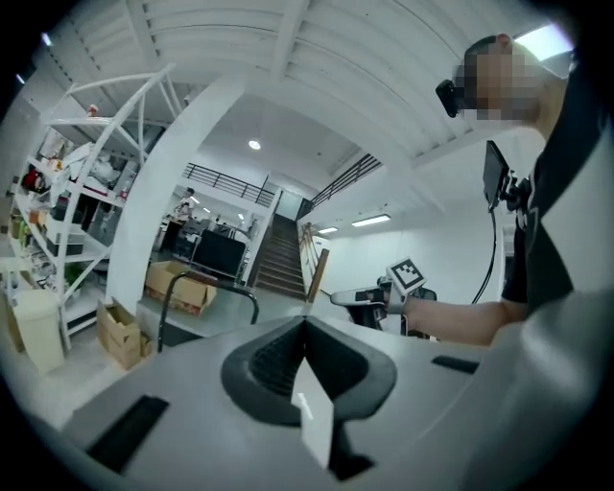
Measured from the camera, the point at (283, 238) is 530 centimeters away.
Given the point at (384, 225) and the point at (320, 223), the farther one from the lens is the point at (320, 223).
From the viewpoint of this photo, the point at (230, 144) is 575 centimeters away.
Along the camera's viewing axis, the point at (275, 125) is 459 centimeters out.
